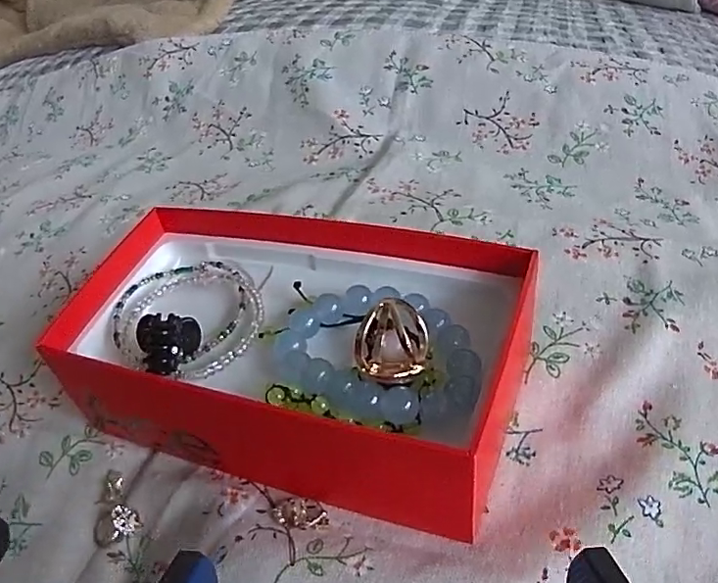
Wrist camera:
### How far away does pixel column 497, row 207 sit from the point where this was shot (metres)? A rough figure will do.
0.33 metres.

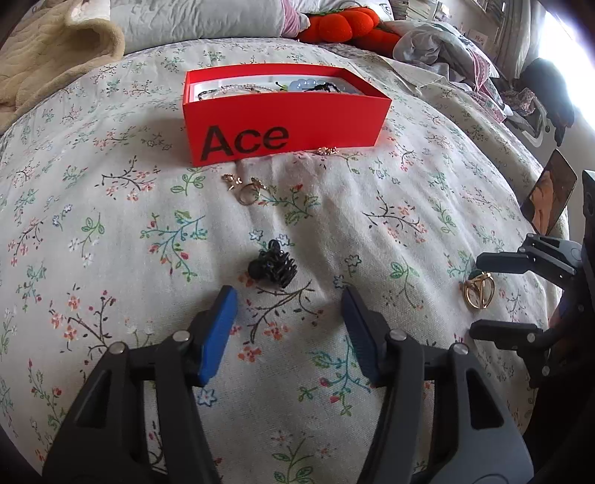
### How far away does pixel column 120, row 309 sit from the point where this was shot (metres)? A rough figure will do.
0.10 metres.

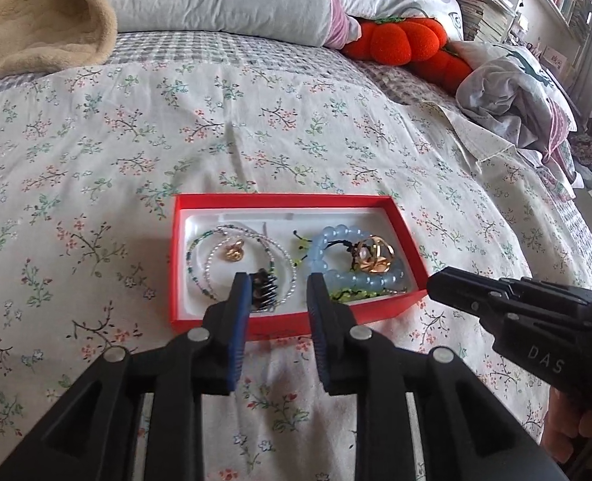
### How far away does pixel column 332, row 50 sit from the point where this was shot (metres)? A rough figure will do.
0.65 metres.

